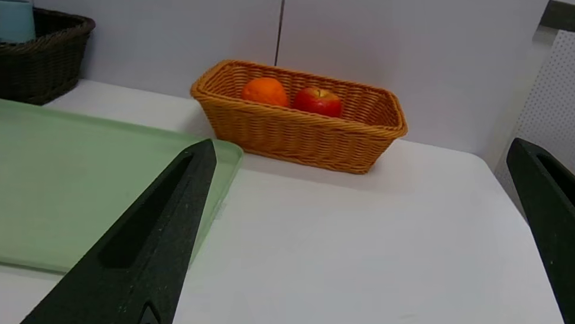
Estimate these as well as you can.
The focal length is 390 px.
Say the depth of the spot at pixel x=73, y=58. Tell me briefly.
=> Around 64.2 centimetres.
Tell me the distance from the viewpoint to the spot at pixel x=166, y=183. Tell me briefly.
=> About 10.4 centimetres.
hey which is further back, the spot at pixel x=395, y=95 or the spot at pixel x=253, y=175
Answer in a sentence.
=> That's the spot at pixel x=395, y=95.
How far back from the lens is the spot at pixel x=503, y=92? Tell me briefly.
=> Maybe 62.7 centimetres.
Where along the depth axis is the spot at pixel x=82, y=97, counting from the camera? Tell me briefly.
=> Approximately 64.4 centimetres.
